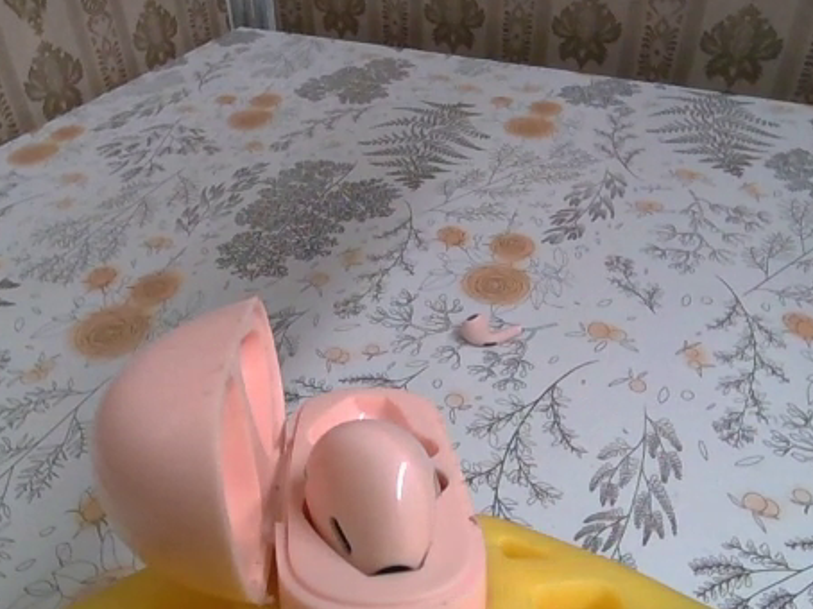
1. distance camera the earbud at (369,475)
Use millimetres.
It's roughly 63 mm from the lens.
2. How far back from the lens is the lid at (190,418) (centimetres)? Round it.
6 cm.
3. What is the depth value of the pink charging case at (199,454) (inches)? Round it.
Approximately 2 in.
